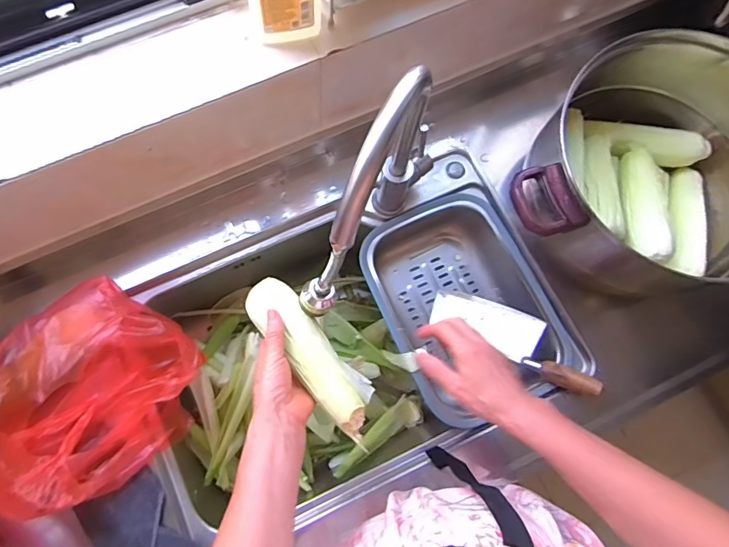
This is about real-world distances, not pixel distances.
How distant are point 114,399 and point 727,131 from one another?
1.00 metres

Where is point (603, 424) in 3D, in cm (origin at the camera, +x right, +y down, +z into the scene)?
(82.1, 52.4, 170.4)

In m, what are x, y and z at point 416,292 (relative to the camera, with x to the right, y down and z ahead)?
(0.089, 0.033, 0.837)

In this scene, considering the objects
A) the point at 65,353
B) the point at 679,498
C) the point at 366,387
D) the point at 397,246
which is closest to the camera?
the point at 679,498

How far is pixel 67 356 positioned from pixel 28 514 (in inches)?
7.50

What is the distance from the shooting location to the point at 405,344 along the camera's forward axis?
0.73m

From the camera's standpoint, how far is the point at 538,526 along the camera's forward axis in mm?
476

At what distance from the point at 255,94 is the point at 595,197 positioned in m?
0.49

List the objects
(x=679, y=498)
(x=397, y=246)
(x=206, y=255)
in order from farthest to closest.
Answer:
(x=397, y=246) > (x=206, y=255) > (x=679, y=498)

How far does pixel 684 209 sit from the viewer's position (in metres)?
0.75

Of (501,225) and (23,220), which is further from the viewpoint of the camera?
(501,225)

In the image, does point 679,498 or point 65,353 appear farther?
point 65,353

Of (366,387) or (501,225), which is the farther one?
(501,225)

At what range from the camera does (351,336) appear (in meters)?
0.82

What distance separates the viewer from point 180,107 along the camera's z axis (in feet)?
1.91

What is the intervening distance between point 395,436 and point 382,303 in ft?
0.80

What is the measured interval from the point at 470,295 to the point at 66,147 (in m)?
0.65

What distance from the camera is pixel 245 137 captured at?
0.64m

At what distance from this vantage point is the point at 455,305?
0.82 meters

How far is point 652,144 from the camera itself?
0.77 metres

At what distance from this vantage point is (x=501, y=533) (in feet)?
1.45

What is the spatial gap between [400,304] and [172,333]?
1.261ft

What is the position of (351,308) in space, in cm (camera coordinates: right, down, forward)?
(-2.7, 6.5, 86.7)
